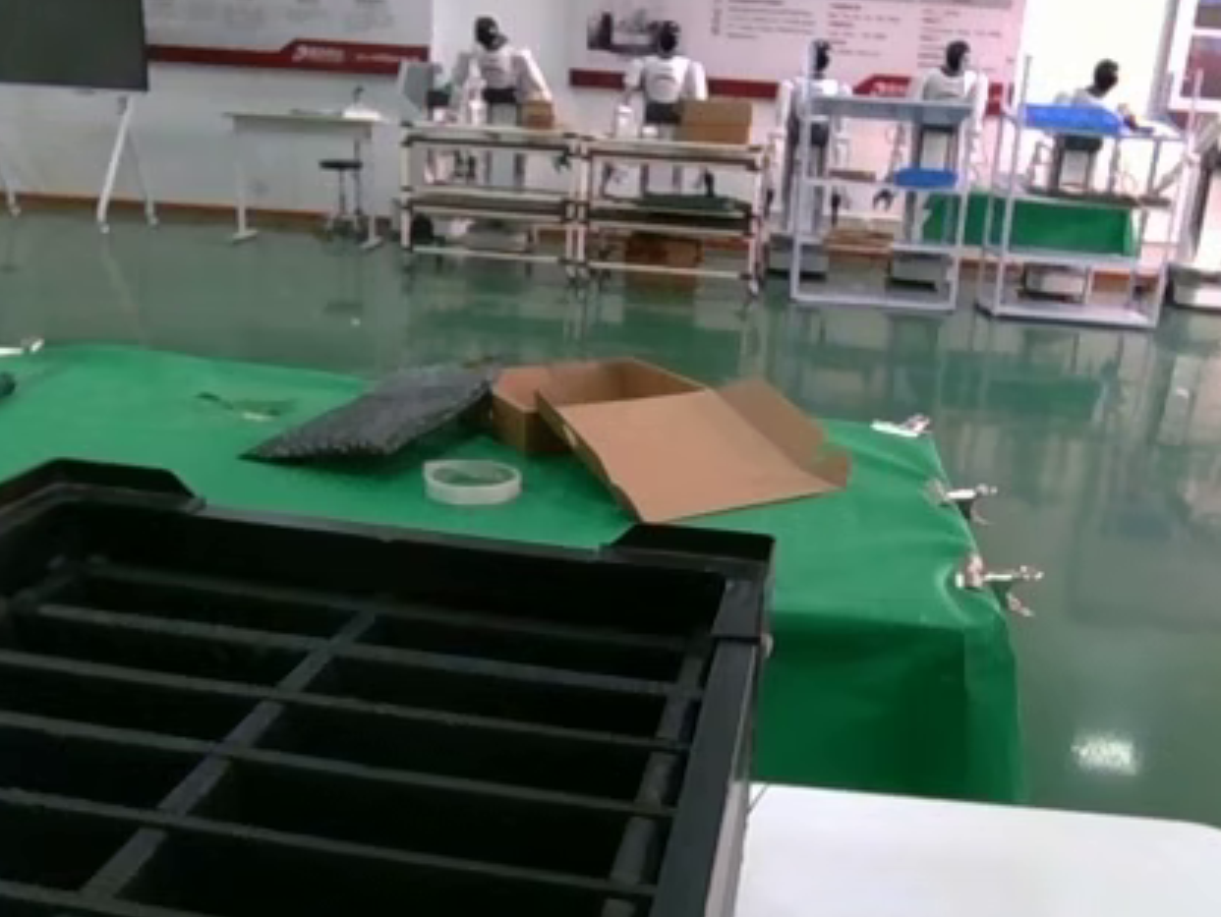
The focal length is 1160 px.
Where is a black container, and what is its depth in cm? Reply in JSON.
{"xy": [143, 744], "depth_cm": 37.3}
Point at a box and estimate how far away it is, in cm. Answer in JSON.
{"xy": [700, 449], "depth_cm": 118.8}
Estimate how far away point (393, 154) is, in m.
7.07
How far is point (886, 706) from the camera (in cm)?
90.8
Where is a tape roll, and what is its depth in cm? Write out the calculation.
Position in the image: (458, 479)
Endpoints: (426, 483), (520, 483)
Apparent size = 520 - 426 = 94 px
True size ≈ 8.7 cm
Depth = focal length · true size / apparent size = 1160 · 8.7 / 94 = 107.4 cm
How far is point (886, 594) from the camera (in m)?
0.94
